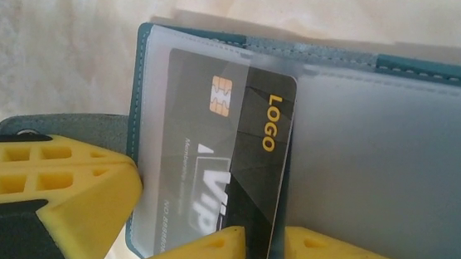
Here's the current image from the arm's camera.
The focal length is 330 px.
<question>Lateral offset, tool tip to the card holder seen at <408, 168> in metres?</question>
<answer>right by 0.031</answer>
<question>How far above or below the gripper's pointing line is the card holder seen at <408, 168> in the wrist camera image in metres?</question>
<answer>up by 0.031</answer>
